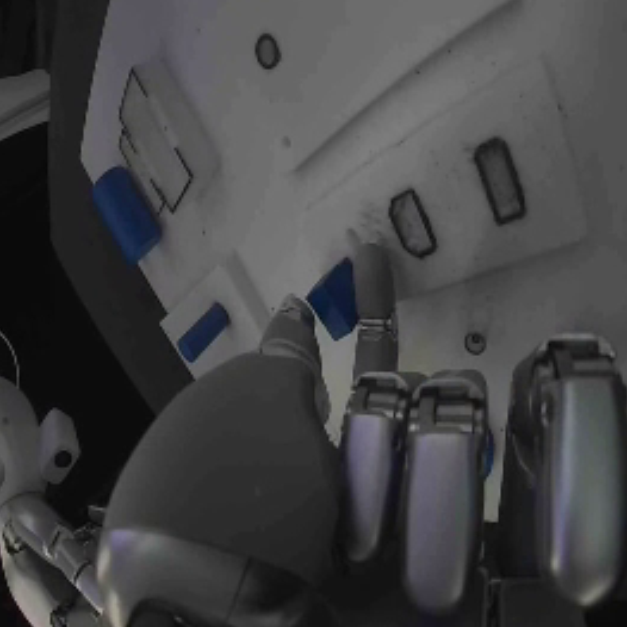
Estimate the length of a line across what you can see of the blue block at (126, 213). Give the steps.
Real size ≈ 6.0 cm
Endpoints: (105, 174), (147, 252)
Apparent size = √((147 - 105)² + (252 - 174)²) = 89 px
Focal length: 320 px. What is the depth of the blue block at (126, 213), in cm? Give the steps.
Distance = focal length · real size / apparent size = 320 · 6.0 / 89 = 21.6 cm
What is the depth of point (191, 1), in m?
0.12
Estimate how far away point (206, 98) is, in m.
0.15
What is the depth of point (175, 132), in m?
0.15
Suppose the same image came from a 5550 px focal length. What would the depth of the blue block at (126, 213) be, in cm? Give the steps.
Distance = focal length · real size / apparent size = 5550 · 6.0 / 89 = 374.2 cm
